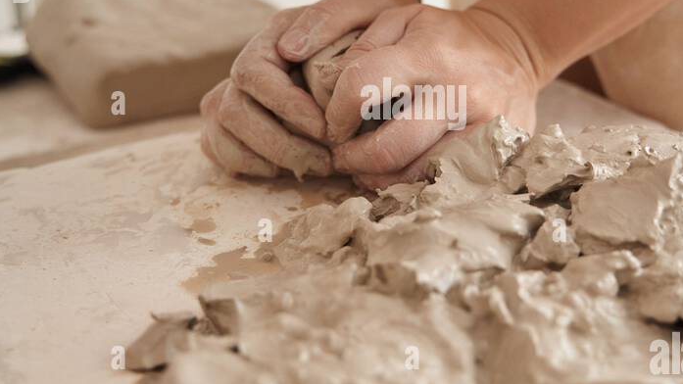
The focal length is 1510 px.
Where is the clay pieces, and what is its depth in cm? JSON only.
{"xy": [489, 317], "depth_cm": 66.3}
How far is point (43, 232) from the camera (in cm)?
79.9
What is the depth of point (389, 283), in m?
0.679
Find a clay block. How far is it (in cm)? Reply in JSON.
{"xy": [141, 44], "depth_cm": 112.7}
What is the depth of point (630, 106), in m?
0.998
